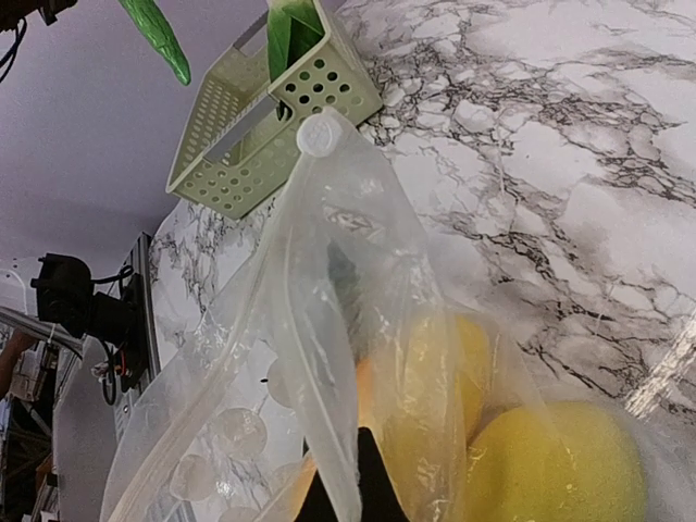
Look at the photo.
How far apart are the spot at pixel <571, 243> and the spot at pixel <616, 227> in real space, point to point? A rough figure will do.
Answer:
approx 1 inch
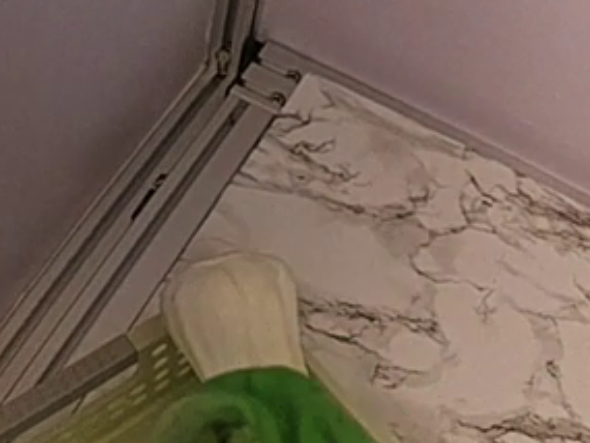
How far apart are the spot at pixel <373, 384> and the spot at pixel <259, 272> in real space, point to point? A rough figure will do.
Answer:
approx 6 inches
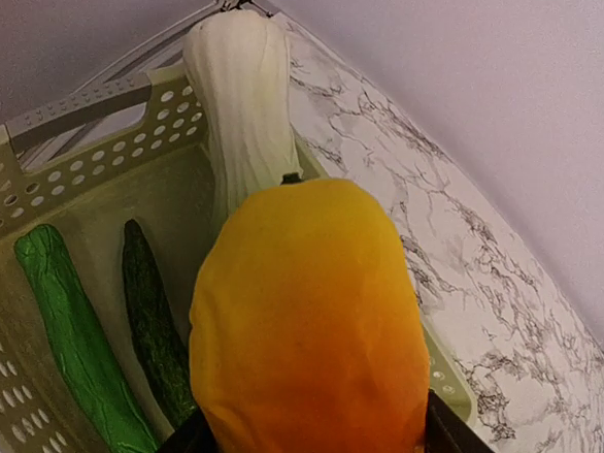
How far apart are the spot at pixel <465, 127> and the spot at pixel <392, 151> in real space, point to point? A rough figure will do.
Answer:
approx 6 inches
